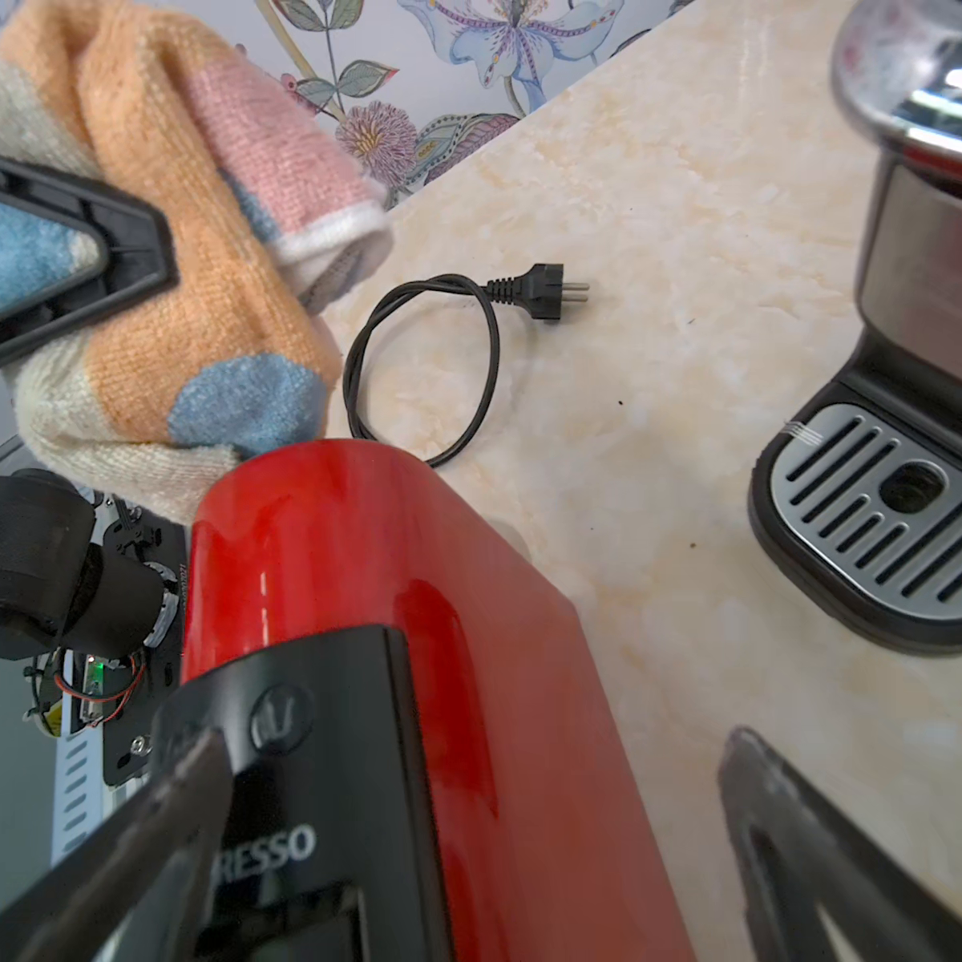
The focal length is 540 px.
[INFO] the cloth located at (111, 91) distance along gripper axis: 5.4 cm.
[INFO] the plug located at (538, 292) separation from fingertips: 33.3 cm.
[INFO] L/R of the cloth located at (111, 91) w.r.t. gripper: Left.
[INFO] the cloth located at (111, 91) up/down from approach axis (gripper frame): Up: 10.0 cm.
